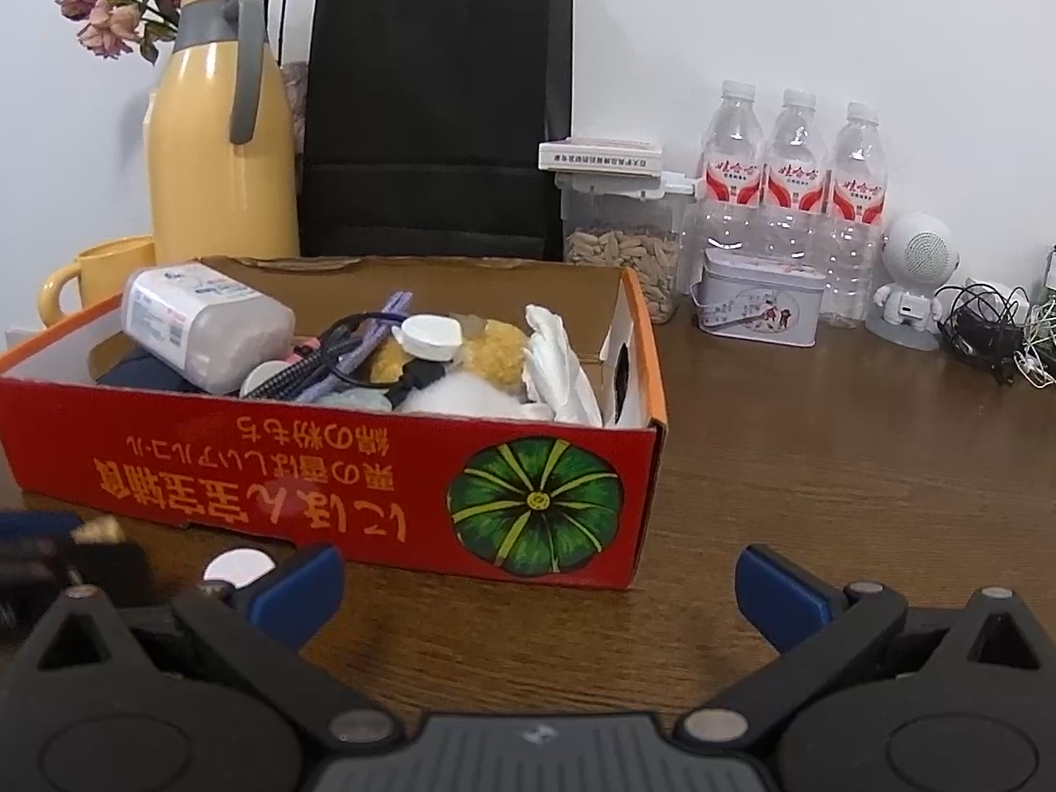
Does the green striped pumpkin @ (533, 503) measure narrower than 12 centimeters?

yep

To get the white bottle cap @ (434, 338) onto the red box @ (376, 485), is the required image direction down or up?

down

Tell me whether the white bottle cap @ (434, 338) needs to go down or up in the image to reach the green striped pumpkin @ (533, 503).

down

